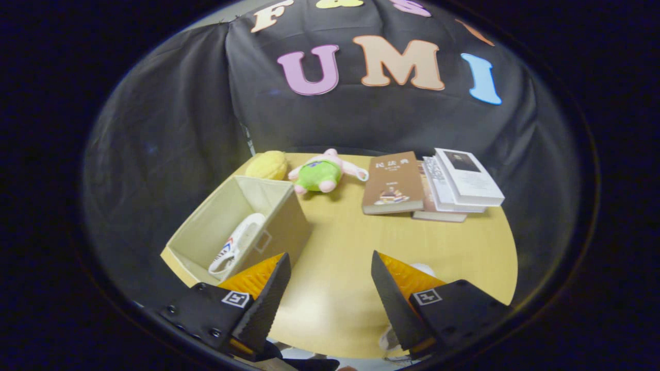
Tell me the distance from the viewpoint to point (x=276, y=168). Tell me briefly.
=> Close to 22.5 in.
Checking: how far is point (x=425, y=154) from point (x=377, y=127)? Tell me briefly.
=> Looks like 11.1 in.
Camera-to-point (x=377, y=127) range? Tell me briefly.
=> Roughly 28.6 in from the viewpoint.
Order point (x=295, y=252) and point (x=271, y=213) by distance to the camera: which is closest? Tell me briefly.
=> Point (x=271, y=213) is closest.
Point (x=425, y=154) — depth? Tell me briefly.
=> I'd say 28.6 in.
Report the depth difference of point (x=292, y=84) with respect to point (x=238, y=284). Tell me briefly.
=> 22.4 in.
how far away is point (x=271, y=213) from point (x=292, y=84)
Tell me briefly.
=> Somewhere around 29.8 in.
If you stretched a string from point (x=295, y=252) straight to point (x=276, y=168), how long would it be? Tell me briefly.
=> Around 13.7 in, point to point.
